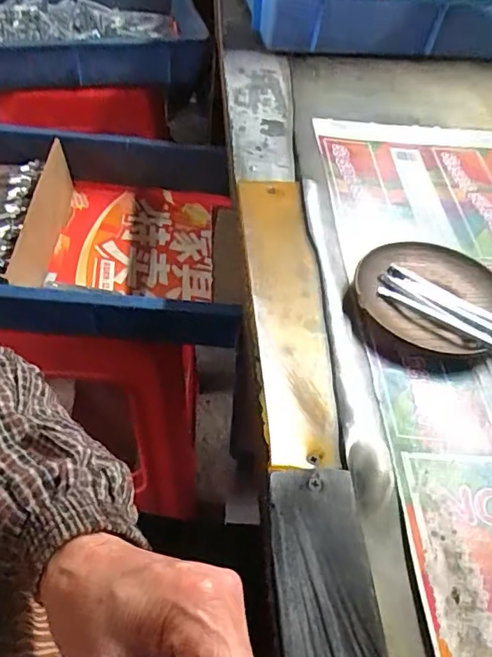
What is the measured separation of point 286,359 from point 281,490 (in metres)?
0.101

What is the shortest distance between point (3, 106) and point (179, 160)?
1.412 feet

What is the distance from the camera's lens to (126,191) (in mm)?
748

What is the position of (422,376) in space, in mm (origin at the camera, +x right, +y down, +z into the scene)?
(122, 35, 379)

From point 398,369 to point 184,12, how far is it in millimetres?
956

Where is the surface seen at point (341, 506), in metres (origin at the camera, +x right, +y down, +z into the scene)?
(0.053, 0.101, 0.298)

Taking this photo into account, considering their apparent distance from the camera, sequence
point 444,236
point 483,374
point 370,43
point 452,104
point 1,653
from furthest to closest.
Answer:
point 370,43
point 452,104
point 444,236
point 483,374
point 1,653

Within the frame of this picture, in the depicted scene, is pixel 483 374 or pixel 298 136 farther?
pixel 298 136

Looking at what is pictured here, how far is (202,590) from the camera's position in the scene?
0.191 m

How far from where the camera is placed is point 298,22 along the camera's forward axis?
0.688m

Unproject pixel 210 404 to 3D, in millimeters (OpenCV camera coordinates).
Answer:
(-75, 160, 1113)

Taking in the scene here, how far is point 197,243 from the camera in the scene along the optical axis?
2.268 ft

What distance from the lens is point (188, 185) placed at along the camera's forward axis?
0.742 metres

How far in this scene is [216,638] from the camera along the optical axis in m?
0.182

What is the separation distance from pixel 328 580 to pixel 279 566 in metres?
0.025

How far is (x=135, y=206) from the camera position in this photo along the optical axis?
0.733 meters

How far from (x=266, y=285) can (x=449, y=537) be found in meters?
0.213

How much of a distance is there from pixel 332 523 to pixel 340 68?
0.588 metres

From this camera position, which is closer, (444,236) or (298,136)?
(444,236)

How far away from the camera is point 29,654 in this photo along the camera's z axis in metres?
0.307

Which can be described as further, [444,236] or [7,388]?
[444,236]

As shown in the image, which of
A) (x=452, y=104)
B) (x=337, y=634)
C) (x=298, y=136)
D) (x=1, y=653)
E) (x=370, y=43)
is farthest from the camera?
(x=370, y=43)

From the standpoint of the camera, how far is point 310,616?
257 mm
